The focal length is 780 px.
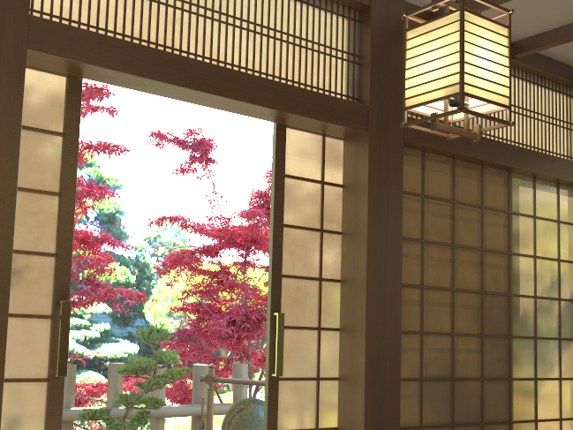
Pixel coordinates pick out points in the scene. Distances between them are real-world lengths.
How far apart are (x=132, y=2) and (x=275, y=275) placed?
142 cm

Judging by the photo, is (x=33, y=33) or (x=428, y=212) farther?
(x=428, y=212)

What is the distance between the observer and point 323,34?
13.2ft

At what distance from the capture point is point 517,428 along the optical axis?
4689 millimetres

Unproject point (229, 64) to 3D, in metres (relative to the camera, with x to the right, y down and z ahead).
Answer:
(-0.27, -0.69, 3.63)

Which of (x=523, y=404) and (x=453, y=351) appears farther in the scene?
(x=523, y=404)

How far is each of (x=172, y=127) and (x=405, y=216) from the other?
6.66 metres

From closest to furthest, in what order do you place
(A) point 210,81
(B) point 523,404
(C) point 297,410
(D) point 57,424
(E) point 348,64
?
(D) point 57,424, (A) point 210,81, (C) point 297,410, (E) point 348,64, (B) point 523,404

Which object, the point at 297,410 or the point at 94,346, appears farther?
the point at 94,346

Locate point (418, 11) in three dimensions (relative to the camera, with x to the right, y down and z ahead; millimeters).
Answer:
(387, -600, 2370)

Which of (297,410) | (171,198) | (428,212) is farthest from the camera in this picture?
(171,198)

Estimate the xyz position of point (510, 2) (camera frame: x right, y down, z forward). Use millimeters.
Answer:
(1192, -1133, 4301)

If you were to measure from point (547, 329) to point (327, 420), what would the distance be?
179 centimetres

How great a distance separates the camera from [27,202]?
10.1ft

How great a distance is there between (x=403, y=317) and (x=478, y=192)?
0.97 metres

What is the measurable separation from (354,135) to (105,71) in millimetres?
1439

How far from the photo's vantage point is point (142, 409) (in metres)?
5.42

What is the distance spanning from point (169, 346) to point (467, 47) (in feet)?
19.2

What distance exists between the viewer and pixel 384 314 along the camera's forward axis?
396 centimetres

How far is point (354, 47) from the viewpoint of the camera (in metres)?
4.15

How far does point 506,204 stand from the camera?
4.83m

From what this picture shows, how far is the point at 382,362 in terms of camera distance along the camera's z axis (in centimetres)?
392

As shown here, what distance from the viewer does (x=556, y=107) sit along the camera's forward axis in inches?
207
